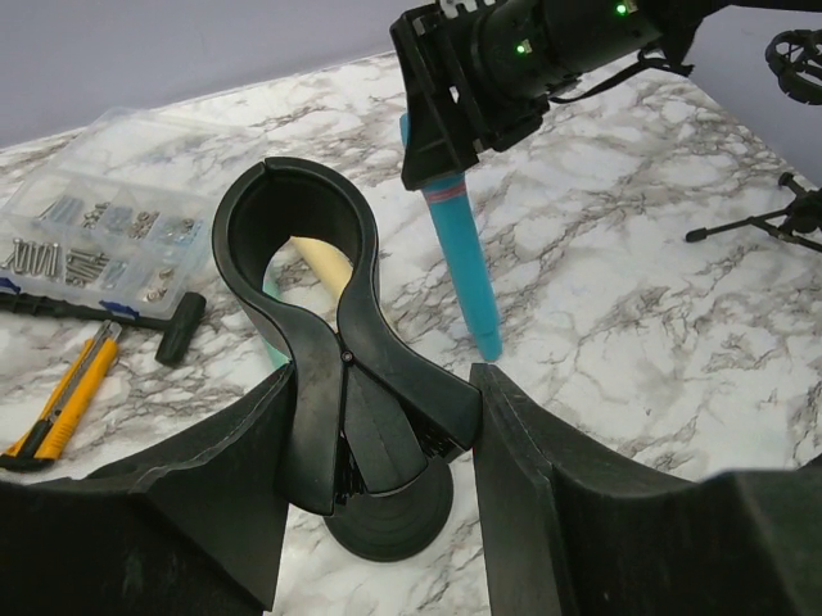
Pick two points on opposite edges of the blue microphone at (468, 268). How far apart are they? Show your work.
Physical size ≈ 3.0 cm
Edge pixels: (451, 273), (484, 265)
Size in pixels = √((484 - 451)² + (273 - 265)²) = 34 px
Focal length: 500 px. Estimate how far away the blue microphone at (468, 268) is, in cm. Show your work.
Depth = focal length × physical size / size in pixels = 500 × 3.0 / 34 = 44.1 cm
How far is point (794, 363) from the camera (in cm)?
51.1
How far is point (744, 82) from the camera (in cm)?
71.7
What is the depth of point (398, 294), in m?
0.520
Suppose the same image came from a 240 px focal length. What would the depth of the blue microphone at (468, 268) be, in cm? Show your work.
Depth = focal length × physical size / size in pixels = 240 × 3.0 / 34 = 21.2 cm
